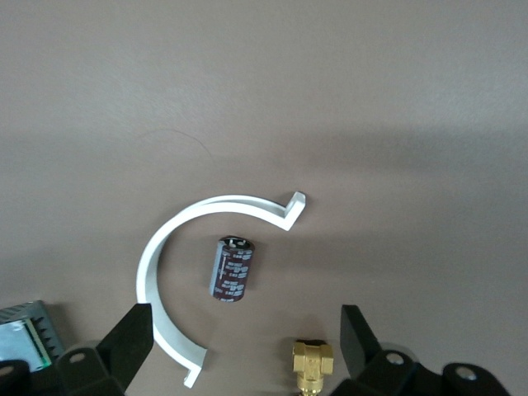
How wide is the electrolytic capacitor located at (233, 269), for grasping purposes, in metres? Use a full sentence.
The real-world width of the electrolytic capacitor located at (233, 269) is close to 0.028 m.
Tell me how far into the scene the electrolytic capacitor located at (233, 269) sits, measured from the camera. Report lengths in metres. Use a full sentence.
Along the camera's viewing axis, the electrolytic capacitor located at (233, 269) is 0.250 m out.
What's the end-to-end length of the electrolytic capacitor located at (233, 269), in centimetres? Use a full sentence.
The real-world length of the electrolytic capacitor located at (233, 269) comes to approximately 5.2 cm.
